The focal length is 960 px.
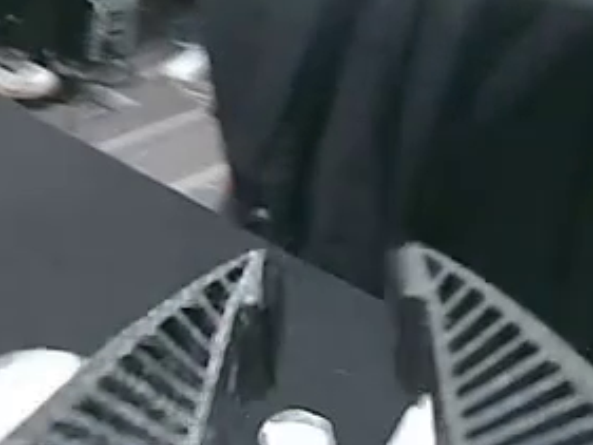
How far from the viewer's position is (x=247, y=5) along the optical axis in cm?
63.8

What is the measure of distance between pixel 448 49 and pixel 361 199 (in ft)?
0.42

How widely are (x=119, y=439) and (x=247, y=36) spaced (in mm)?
570

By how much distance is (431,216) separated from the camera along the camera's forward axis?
66.9 centimetres

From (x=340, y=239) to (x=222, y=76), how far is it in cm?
14.3

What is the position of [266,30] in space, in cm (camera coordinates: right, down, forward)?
(-2.0, -12.8, 63.4)

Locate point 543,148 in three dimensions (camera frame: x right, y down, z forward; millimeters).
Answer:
(167, -49, 636)

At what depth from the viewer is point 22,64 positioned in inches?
82.19

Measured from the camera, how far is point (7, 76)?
6.702 feet

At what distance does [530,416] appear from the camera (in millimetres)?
98

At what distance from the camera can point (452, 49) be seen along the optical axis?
1.949 ft

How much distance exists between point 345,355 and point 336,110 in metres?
0.20

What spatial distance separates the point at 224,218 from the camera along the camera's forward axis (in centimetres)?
59.0

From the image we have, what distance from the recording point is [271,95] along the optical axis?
0.64 m

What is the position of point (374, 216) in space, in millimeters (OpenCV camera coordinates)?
(55, -4, 675)

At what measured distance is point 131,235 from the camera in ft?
1.87

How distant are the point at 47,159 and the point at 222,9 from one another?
15.3cm

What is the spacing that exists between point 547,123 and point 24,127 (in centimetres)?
35.0
